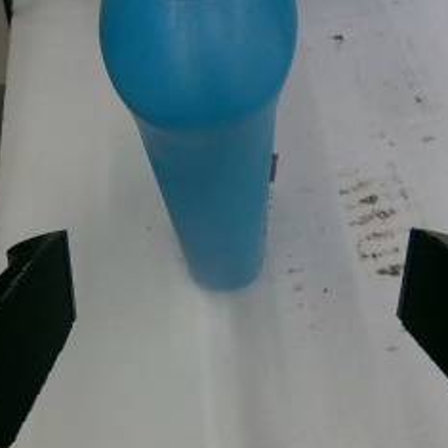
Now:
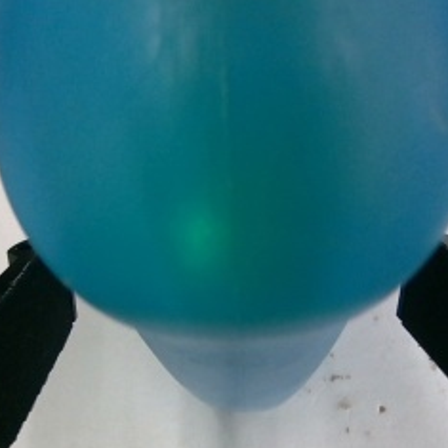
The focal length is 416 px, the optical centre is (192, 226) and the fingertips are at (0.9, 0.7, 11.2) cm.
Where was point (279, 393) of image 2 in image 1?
[250, 279]
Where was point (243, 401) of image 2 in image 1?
[224, 284]
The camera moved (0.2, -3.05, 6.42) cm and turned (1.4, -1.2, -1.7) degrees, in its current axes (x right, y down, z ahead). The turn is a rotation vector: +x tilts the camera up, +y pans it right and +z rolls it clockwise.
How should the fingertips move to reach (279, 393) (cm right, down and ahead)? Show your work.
Match in image 1: (250, 279)
Lens distortion: small
Corrected for the turn = (250, 279) rotated by (-1.4, 1.2, 1.7) degrees = (257, 291)
Disparity in y = 291 - 393 = -102 px
Pixels from centre = 291 - 226 = 65 px
Depth = (focal length · move down - pixels from centre · move ahead) / disparity = (416 · (-3.05) - 65 · 6.42) / (-102) = (-1268.8 - 417.3) / (-102) = -1686.1 / (-102) = 16.5 cm
Right of the camera = (x - centre x) · depth / focal length = (279 - 192) · 16.5 / 416 = 3.5 cm
Down from the camera = (y - centre y) · depth / focal length = (393 - 226) · 16.5 / 416 = 6.6 cm
Offset = (right, down, depth) - fingertips = (3.5, 6.6, 16.5) - (0.9, 0.7, 11.2) = (2.6, 5.9, 5.3) cm
If I closed now, would that point be between the fingertips? no
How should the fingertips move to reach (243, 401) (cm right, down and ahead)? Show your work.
Match in image 1: (224, 284)
Lens distortion: small
Corrected for the turn = (224, 284) rotated by (-1.4, 1.2, 1.7) degrees = (231, 296)
Disparity in y = 296 - 401 = -105 px
Pixels from centre = 296 - 226 = 70 px
Depth = (focal length · move down - pixels from centre · move ahead) / disparity = (416 · (-3.05) - 70 · 6.42) / (-105) = (-1268.8 - 449.4) / (-105) = -1718.2 / (-105) = 16.4 cm
Right of the camera = (x - centre x) · depth / focal length = (243 - 192) · 16.4 / 416 = 2.0 cm
Down from the camera = (y - centre y) · depth / focal length = (401 - 226) · 16.4 / 416 = 6.9 cm
Offset = (right, down, depth) - fingertips = (2.0, 6.9, 16.4) - (0.9, 0.7, 11.2) = (1.1, 6.2, 5.2) cm
If I closed now, would that point be between the fingertips? no
